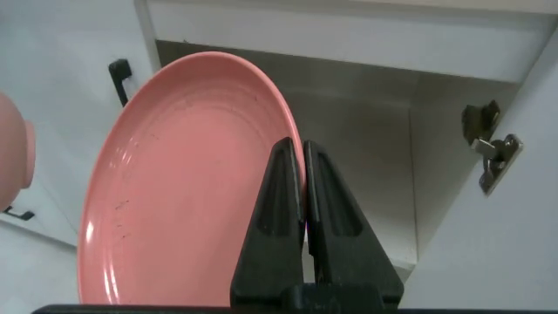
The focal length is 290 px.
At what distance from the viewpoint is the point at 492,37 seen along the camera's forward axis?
21.2cm

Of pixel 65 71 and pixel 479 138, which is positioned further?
pixel 65 71

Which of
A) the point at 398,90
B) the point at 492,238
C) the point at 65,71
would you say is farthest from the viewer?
the point at 398,90

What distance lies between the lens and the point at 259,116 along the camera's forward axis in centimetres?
15.7

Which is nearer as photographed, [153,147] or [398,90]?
[153,147]

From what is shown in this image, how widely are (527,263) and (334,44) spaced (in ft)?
0.738

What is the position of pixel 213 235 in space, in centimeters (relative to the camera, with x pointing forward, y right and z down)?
(16.4, -3.8, 4.6)

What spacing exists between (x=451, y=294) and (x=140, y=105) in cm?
35.5

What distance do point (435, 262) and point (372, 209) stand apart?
0.188m

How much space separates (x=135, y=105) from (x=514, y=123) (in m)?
0.287

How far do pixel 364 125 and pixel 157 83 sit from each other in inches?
25.63

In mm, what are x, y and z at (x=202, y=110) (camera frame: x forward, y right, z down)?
(184, -49, -30)

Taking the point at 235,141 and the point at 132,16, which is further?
the point at 132,16

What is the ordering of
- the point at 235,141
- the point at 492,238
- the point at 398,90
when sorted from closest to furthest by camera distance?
the point at 235,141 < the point at 492,238 < the point at 398,90

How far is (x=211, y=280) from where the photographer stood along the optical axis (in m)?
0.157

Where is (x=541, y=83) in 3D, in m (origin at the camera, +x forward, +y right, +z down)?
(0.197, 0.184, -0.051)

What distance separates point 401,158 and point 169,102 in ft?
1.923

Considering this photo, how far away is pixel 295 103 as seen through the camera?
843 mm

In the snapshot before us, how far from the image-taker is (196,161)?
0.182 meters

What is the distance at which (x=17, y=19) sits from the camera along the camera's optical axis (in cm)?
34.2

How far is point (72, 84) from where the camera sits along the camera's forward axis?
383 mm

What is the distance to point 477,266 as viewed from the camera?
0.851ft

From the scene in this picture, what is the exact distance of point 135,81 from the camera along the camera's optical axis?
348 millimetres
